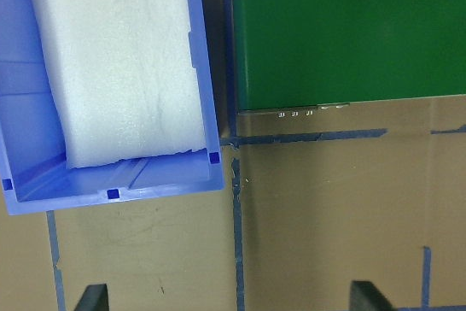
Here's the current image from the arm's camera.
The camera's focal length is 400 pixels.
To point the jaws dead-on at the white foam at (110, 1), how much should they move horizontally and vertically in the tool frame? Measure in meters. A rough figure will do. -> 0.11 meters left, 0.19 meters up
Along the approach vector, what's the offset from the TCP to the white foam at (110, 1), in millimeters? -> 293 millimeters
